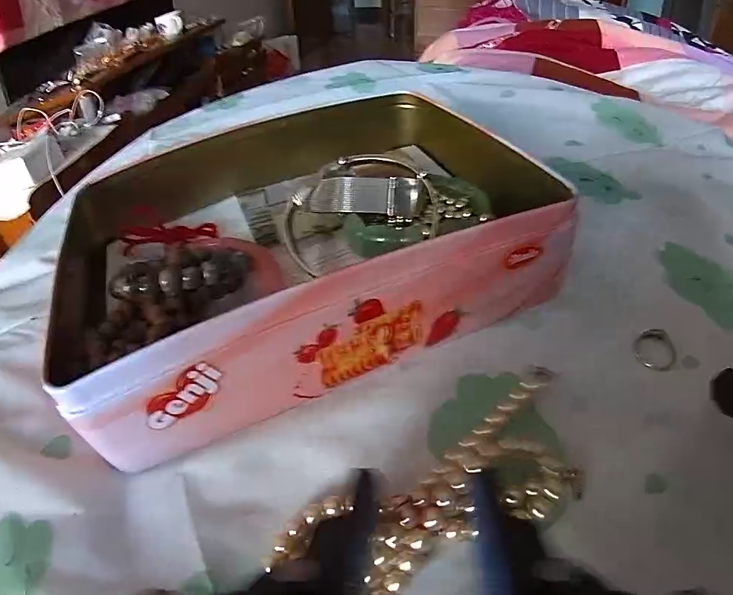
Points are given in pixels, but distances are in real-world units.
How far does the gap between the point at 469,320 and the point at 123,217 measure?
0.625 feet

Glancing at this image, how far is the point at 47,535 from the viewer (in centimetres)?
10.6

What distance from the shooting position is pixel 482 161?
215mm

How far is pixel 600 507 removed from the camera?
0.113 m

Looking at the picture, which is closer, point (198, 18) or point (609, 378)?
point (609, 378)

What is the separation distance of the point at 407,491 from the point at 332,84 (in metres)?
0.366

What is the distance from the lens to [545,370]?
0.154 metres

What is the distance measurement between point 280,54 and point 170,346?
9.187 ft

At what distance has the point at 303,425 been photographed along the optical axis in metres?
0.145

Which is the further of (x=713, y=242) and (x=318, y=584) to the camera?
(x=713, y=242)

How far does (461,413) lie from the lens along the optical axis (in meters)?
0.144

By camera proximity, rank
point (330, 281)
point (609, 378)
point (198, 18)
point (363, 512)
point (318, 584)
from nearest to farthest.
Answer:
point (318, 584) < point (363, 512) < point (330, 281) < point (609, 378) < point (198, 18)

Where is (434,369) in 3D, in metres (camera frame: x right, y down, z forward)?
(0.024, 0.025, 0.158)

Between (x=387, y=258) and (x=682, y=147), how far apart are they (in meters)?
0.307

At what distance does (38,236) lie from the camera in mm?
249

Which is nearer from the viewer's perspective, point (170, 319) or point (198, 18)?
point (170, 319)

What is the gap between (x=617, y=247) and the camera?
0.673 ft

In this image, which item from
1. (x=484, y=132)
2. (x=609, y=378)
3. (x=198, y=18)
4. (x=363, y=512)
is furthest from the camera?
(x=198, y=18)

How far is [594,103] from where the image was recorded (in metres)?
0.332

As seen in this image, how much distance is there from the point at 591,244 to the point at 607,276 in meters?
0.024

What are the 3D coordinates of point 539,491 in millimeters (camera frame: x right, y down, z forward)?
(50, 56, 119)

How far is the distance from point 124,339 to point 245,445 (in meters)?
0.056

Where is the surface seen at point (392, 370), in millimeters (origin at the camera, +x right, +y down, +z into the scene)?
(9, 26, 159)
